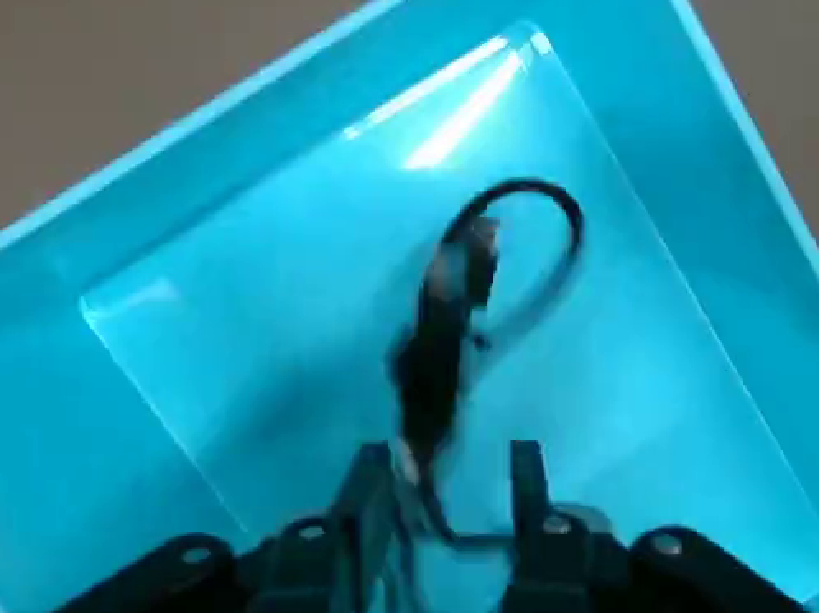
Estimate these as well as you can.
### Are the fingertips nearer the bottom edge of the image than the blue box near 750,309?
Yes.

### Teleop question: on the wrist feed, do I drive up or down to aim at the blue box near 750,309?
Needs to go up.

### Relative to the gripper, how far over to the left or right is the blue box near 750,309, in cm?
10.4 cm right, roughly.

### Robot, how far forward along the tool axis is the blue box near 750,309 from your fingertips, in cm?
Estimated 8.1 cm.

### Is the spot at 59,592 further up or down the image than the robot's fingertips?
In the image, the spot at 59,592 appears further down.

